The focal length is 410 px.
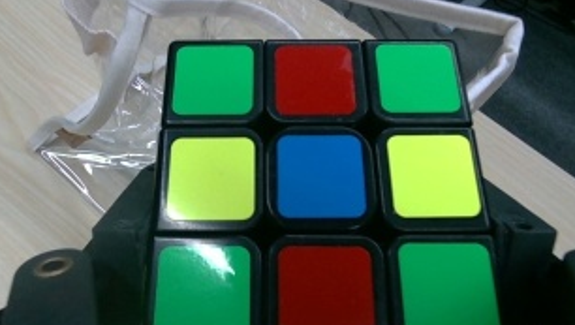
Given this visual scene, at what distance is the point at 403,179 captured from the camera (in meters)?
0.071

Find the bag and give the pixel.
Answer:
[124, 92]

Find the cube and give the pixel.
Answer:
(318,201)

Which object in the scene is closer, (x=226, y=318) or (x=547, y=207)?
(x=226, y=318)

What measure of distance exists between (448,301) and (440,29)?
5.650ft

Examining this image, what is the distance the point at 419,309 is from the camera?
0.064 metres

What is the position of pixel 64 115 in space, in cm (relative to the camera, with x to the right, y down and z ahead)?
(-18.2, -3.8, 32.4)

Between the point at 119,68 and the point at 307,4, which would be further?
the point at 307,4

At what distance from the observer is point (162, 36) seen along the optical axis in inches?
15.57

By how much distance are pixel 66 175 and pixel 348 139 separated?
288mm

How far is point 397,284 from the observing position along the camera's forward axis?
0.213 ft

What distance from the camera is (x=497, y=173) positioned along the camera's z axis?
0.427m

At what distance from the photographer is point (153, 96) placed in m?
0.355

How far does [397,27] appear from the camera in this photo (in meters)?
1.583

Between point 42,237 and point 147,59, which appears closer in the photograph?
point 42,237

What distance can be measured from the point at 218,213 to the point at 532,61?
1.925 m

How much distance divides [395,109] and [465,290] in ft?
0.105

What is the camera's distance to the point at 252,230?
0.067 meters

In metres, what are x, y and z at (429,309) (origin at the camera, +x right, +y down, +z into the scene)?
(0.022, 0.023, 0.064)
